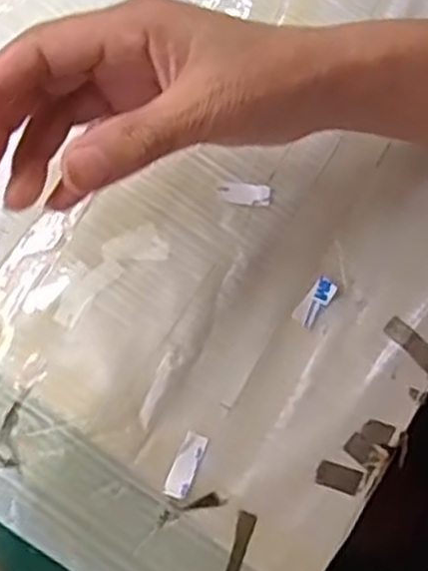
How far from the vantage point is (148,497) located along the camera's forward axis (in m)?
0.358

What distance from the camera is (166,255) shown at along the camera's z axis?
1.239ft

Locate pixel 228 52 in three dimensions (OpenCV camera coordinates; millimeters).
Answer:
(5, -88, 283)

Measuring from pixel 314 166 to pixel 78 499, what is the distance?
0.184 m

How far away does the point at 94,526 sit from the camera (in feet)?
1.172

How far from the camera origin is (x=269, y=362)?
1.198 feet

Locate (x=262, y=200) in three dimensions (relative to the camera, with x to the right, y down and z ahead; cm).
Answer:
(2.4, -4.3, 38.1)

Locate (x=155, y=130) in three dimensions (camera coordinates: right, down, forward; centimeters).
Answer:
(-2.1, -5.6, 27.7)

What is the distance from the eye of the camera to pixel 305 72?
294 mm

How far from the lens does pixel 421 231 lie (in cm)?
37.6

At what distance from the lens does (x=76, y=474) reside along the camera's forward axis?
0.361 m

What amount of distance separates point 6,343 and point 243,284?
110 millimetres

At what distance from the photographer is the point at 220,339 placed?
14.50 inches

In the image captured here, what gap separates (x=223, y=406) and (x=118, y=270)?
3.18 inches

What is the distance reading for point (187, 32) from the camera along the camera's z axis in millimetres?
288

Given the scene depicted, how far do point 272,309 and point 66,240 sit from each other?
0.341 feet

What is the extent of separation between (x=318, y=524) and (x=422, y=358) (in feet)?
0.281

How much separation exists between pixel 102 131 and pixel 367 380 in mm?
171
